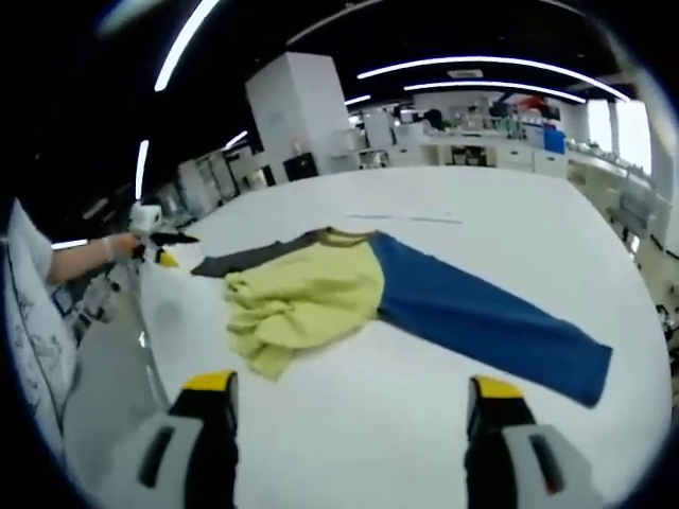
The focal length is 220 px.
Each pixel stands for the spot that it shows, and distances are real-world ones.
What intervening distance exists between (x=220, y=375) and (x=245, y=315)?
0.22 metres

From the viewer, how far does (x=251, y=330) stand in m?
0.28

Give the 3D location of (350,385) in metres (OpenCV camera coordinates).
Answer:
(0.002, 0.114, 0.202)

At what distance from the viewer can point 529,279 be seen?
0.24m

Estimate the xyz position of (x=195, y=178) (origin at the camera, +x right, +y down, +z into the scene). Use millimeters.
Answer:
(-3699, -2233, 4112)

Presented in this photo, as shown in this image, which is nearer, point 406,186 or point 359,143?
point 406,186

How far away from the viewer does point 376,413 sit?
0.563ft

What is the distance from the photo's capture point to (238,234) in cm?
72.4

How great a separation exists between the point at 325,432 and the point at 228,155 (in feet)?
20.28

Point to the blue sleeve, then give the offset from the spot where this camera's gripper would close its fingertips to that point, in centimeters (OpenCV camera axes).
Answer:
[488, 318], offset (14.6, -0.1, 8.5)

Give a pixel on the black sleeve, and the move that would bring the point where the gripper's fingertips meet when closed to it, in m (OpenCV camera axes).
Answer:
[256, 257], offset (-0.236, -0.089, 0.380)

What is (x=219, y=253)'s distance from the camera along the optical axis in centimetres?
62.6

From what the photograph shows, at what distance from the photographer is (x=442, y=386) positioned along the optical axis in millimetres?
173

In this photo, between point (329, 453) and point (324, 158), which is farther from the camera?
point (324, 158)

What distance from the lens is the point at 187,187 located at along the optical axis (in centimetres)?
401.5

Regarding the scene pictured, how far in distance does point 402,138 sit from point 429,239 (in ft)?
7.00

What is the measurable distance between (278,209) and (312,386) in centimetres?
76.2

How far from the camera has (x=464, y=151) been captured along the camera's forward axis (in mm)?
3404

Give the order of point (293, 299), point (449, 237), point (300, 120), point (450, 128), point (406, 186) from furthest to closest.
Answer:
point (450, 128)
point (300, 120)
point (406, 186)
point (449, 237)
point (293, 299)
